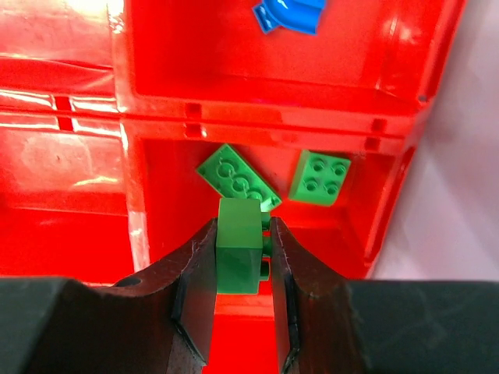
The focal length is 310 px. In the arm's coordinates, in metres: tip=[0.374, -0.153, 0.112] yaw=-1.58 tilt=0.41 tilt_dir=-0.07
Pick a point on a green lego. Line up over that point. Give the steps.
Green lego: pixel (239, 243)
Spot straight below the gripper: (245, 223)
Error right in the image ≈ -0.002 m
Error up in the image ≈ 0.004 m
Image right, in the arm's axes = (cos(yaw), sin(yaw)) = (cos(-1.58), sin(-1.58)) = (-0.009, -1.000)
Image up, in the arm's axes = (-sin(yaw), cos(yaw)) = (1.000, -0.009)
Move = error right × image right + error up × image up = -0.002 × (-0.009, -1.000) + 0.004 × (1.000, -0.009) = (0.004, 0.002) m
Goal = tip + move = (0.374, -0.153) + (0.004, 0.002) = (0.378, -0.151) m
Length of the move = √(0.004² + 0.002²) = 0.004 m
Lined up to begin with (within 0.02 m)? 0.004 < 0.02, so yes
